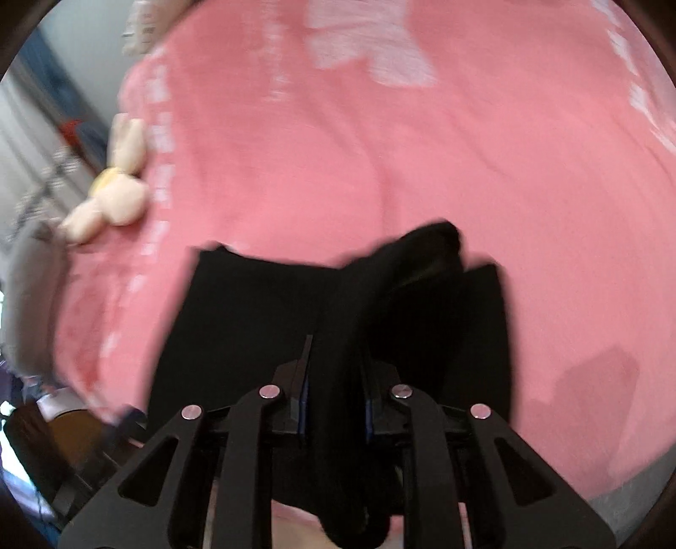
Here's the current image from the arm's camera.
Compute the depth of the spot at pixel (484, 221) in camera coordinates. A rough figure will do. Answer in a sentence. Answer: The camera sees the spot at pixel (484, 221) at a depth of 216 mm.
please estimate depth for the spot at pixel (282, 416)
A rough figure will do. Answer in a sentence. Answer: Measured from the camera, the spot at pixel (282, 416) is 73 mm away.
Estimate depth: the spot at pixel (242, 77). A rough figure will do. Answer in a sentence. Answer: The z-distance from the camera to the spot at pixel (242, 77) is 383 mm.
Work out how far the spot at pixel (282, 416) is from the spot at pixel (164, 358). A rough figure will do. Answer in a sentence. Answer: The actual distance between the spot at pixel (282, 416) and the spot at pixel (164, 358) is close to 203 mm.
Estimate, in the real 3D scene, the distance from the spot at pixel (242, 77) to the spot at pixel (540, 286). A rough figure will do. Answer in a sentence. Answer: The spot at pixel (242, 77) and the spot at pixel (540, 286) sit about 581 mm from each other.
Say how far the spot at pixel (344, 217) is from the spot at pixel (484, 221). A rough figure will do. Answer in a sentence. Answer: Measured in 3D, the distance from the spot at pixel (344, 217) to the spot at pixel (484, 221) is 175 mm.
Would you say the spot at pixel (344, 217) sits under 200 mm away from the camera? True or false? Answer: False.
